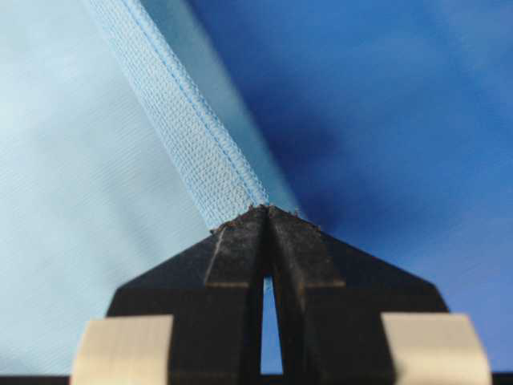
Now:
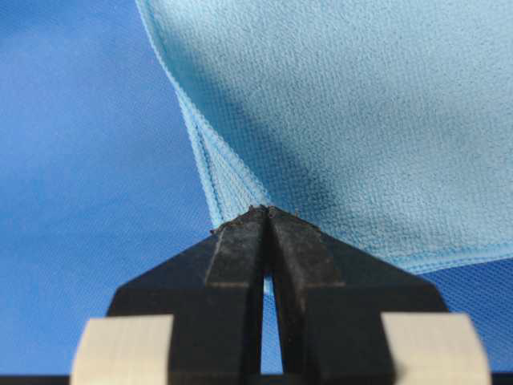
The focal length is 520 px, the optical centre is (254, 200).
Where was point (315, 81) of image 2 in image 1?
out of view
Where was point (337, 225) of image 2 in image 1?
out of view
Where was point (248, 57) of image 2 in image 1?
out of view
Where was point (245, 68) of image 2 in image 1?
out of view
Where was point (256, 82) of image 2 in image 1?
out of view
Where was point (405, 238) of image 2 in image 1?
out of view
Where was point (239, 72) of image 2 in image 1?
out of view
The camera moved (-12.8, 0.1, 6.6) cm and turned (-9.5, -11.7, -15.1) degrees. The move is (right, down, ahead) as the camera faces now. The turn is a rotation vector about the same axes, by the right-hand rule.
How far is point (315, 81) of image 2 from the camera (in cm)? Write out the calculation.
Match in image 1: out of view, so can't triangulate
Depth ≈ 17.6 cm
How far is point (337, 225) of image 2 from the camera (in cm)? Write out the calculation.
Match in image 1: out of view, so can't triangulate
Depth ≈ 17.5 cm
